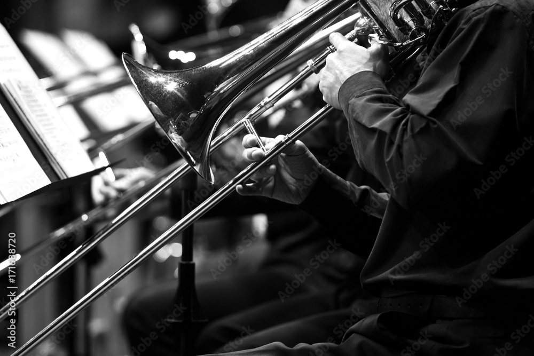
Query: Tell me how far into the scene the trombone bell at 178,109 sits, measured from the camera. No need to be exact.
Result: 44 inches.
